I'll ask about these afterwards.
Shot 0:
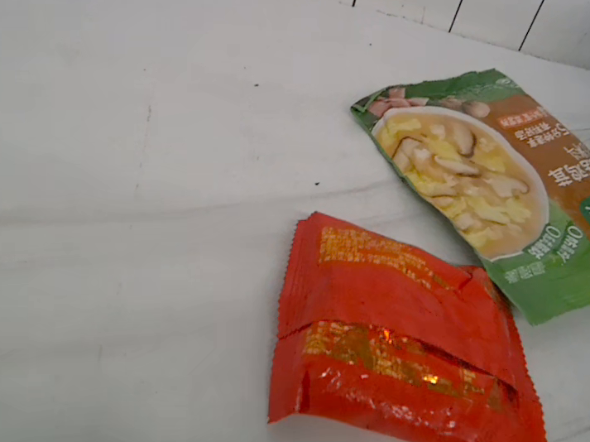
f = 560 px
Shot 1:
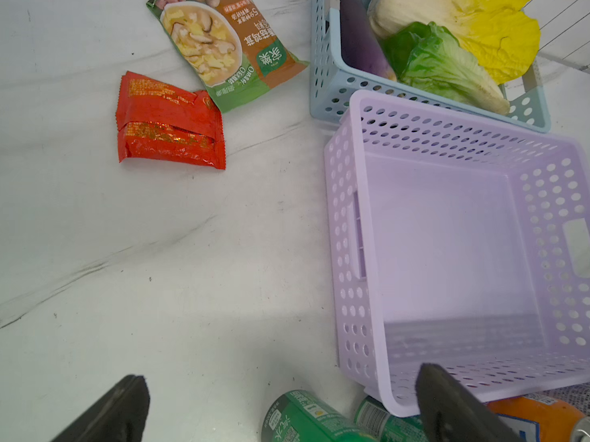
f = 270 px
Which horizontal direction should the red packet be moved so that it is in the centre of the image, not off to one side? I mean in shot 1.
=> right
